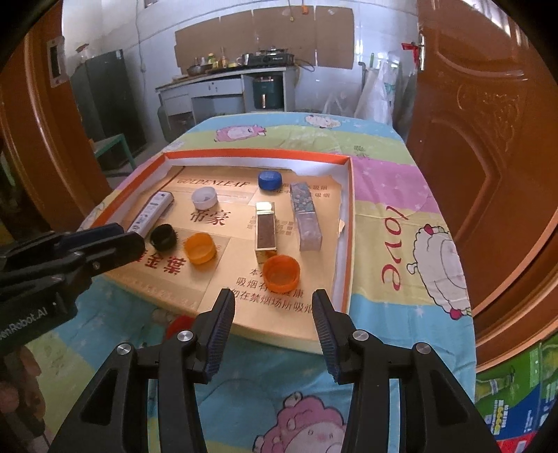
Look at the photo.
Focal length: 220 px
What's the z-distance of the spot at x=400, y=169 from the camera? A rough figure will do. 0.29 m
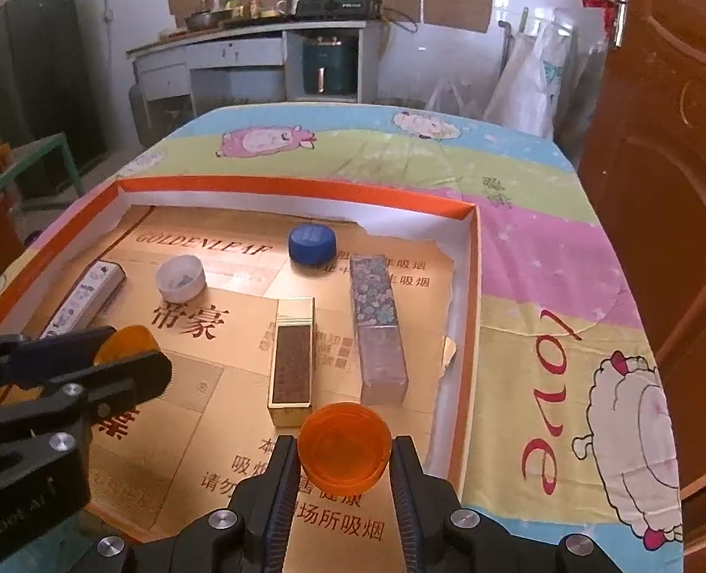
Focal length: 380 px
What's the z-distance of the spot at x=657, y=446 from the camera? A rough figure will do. 0.14 m
